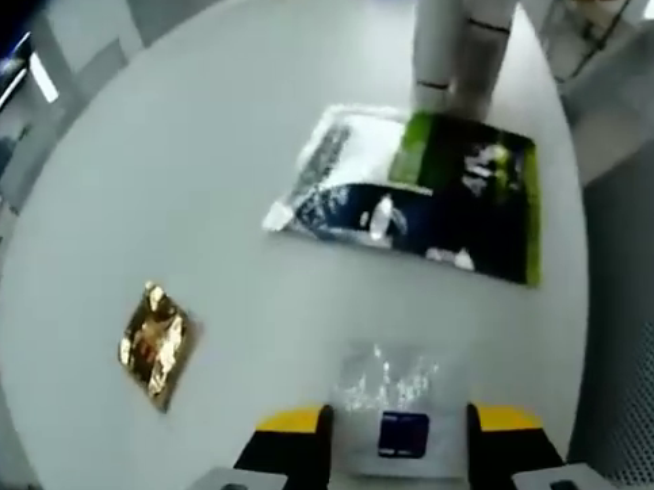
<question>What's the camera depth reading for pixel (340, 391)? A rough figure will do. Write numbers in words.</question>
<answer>One hundred twenty-one millimetres</answer>
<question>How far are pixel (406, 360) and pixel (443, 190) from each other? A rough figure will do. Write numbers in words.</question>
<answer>Ninety-seven millimetres</answer>
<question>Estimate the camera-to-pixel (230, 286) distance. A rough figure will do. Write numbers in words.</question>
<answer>One hundred fifty-eight millimetres</answer>
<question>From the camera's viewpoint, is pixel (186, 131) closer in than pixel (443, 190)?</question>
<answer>No</answer>
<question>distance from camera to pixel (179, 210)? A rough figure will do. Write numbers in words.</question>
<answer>One hundred ninety-eight millimetres</answer>
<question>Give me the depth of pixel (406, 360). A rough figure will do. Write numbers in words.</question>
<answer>One hundred twenty millimetres</answer>
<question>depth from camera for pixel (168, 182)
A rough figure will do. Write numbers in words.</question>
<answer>Two hundred nineteen millimetres</answer>
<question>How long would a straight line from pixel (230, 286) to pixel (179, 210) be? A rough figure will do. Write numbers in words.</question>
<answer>Eighty-seven millimetres</answer>
